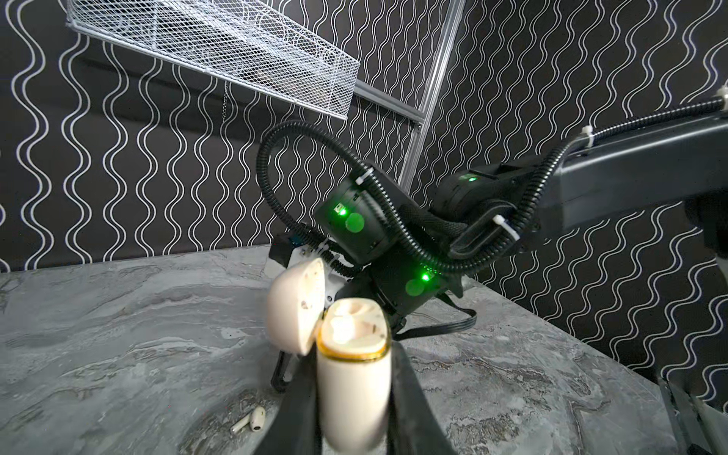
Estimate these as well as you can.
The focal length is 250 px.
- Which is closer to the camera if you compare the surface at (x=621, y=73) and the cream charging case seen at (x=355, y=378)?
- the cream charging case seen at (x=355, y=378)
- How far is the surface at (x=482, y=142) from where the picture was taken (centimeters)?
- 78.4cm
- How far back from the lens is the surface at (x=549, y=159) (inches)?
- 7.1in
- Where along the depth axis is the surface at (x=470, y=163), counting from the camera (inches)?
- 31.9in
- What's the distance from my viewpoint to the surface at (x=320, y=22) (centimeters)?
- 57.4cm
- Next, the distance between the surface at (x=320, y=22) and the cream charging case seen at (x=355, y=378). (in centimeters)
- 67.9cm
